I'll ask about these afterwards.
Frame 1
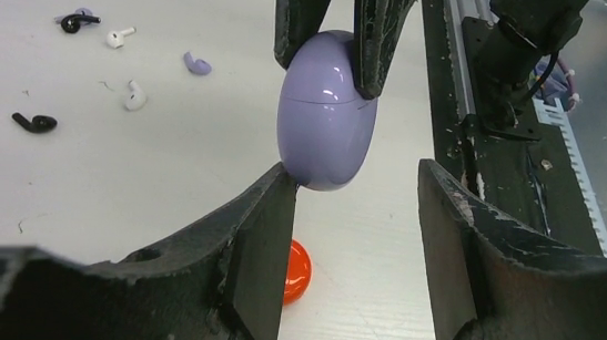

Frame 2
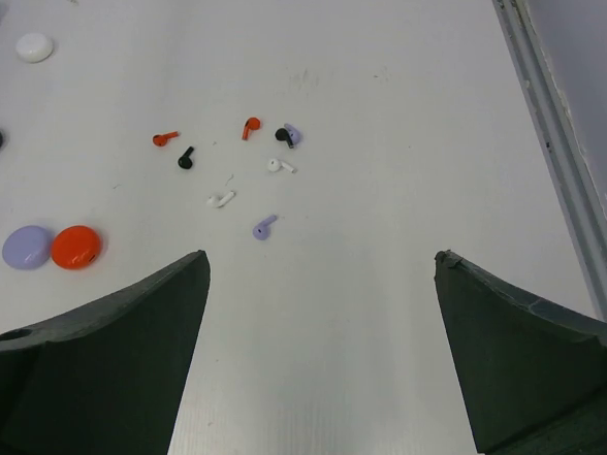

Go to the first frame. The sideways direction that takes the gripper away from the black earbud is right.
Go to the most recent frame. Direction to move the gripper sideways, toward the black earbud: left.
